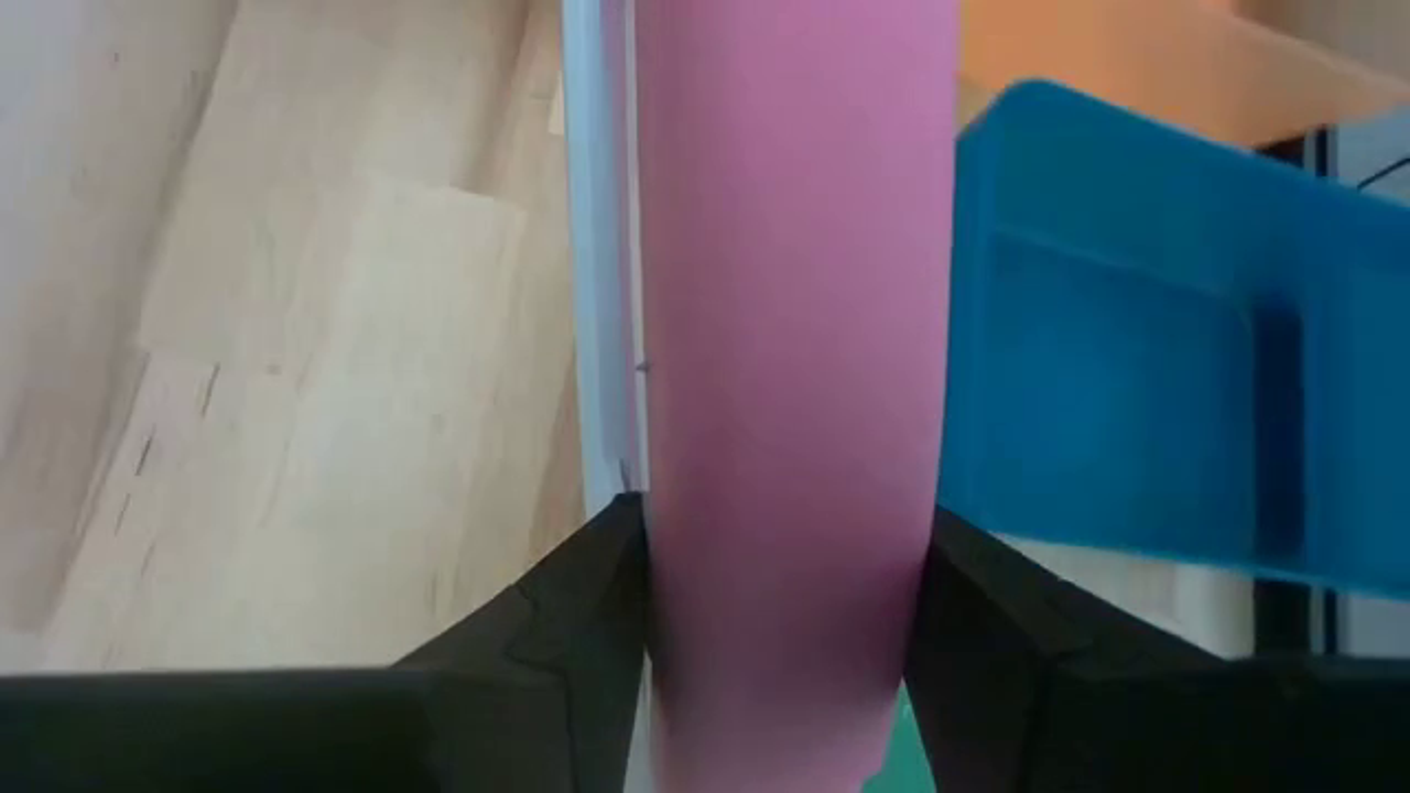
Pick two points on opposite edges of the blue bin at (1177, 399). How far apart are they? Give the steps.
Real size ≈ 14.4 cm
Opposite edges: (1157, 555), (1215, 145)
Apparent size = √((1215 - 1157)² + (555 - 145)²) = 414 px
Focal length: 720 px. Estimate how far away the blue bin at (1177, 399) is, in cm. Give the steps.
Distance from the camera = focal length · real size / apparent size = 720 · 14.4 / 414 = 25.0 cm
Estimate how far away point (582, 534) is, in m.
0.09
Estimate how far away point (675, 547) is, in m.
0.08
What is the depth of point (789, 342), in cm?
7.2
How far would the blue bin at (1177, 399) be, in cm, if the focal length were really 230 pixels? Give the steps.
Distance from the camera = focal length · real size / apparent size = 230 · 14.4 / 414 = 8.0 cm
